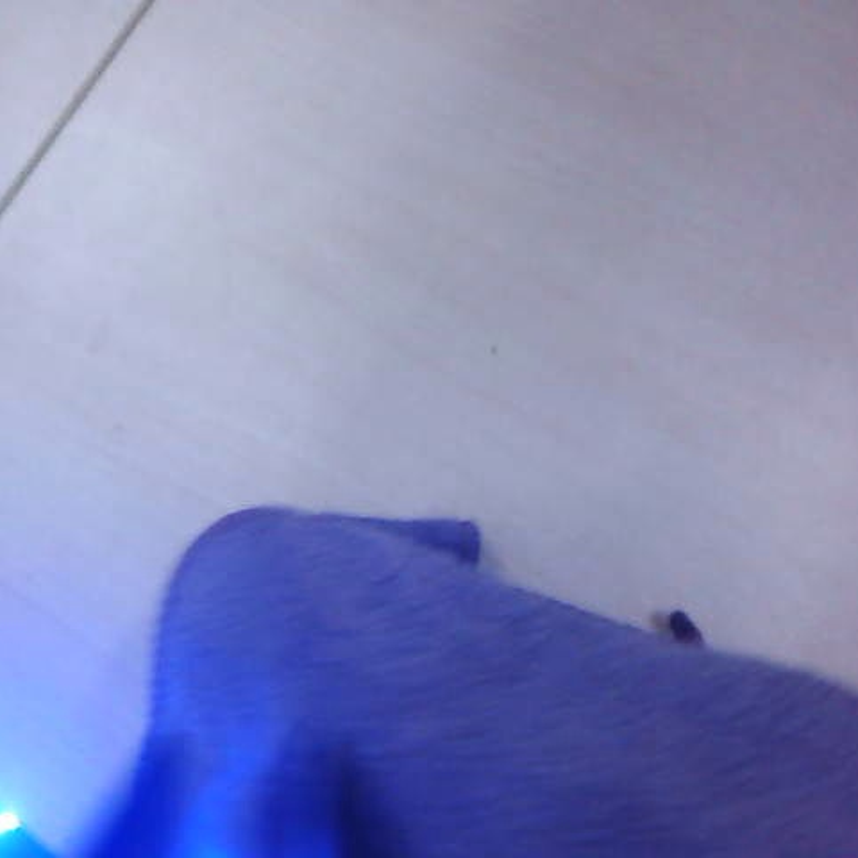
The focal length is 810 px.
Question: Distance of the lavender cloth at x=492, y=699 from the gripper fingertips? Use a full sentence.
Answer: The gap from the gripper tips to the lavender cloth at x=492, y=699 is around 10.7 cm.

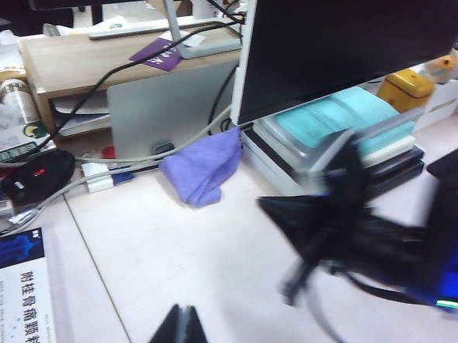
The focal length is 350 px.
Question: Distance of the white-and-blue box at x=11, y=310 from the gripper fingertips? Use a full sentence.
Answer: The gap from the gripper tips to the white-and-blue box at x=11, y=310 is around 40.6 cm.

